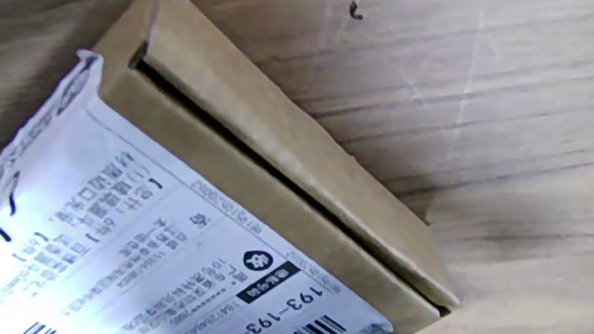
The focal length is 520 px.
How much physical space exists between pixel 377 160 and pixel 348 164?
1.2 cm

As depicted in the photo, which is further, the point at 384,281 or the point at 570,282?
the point at 570,282

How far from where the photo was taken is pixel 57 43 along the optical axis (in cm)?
12.0

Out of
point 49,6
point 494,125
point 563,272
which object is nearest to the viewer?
point 49,6

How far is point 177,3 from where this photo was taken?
4.26 inches

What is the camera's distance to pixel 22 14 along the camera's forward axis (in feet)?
0.38

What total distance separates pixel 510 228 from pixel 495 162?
2.9cm

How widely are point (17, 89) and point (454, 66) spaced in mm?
104

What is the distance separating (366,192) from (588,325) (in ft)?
0.42

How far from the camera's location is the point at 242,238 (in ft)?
0.35

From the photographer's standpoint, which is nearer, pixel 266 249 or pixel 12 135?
pixel 266 249

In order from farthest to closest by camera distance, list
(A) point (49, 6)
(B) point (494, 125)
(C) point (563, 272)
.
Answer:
(C) point (563, 272) → (B) point (494, 125) → (A) point (49, 6)

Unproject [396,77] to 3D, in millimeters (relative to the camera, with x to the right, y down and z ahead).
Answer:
(24, -21, 130)

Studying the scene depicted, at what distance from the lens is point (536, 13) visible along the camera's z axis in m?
0.12

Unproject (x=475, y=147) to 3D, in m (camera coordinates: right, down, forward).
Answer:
(0.049, -0.005, 0.144)

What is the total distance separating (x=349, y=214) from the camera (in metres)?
0.12

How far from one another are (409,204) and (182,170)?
81 mm

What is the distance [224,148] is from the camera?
0.310 ft

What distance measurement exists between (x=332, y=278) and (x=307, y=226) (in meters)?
0.02

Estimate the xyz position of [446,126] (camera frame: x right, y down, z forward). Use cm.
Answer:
(3.9, -1.0, 14.0)

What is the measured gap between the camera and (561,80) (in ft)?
0.44

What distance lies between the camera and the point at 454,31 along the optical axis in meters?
0.12

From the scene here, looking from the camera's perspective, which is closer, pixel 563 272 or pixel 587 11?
pixel 587 11
